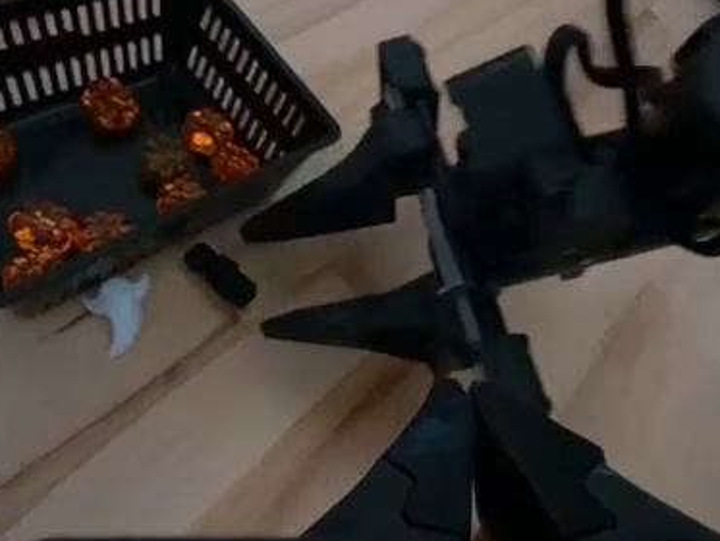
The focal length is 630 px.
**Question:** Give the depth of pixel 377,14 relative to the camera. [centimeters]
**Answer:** Around 41.4 cm.

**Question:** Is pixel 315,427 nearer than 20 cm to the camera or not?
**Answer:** No.

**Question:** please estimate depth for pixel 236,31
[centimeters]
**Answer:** Around 30.0 cm.

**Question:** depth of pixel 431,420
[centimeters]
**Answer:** Around 8.6 cm.

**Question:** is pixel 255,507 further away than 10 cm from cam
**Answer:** Yes.

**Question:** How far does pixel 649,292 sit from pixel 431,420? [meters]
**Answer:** Around 0.342 m.

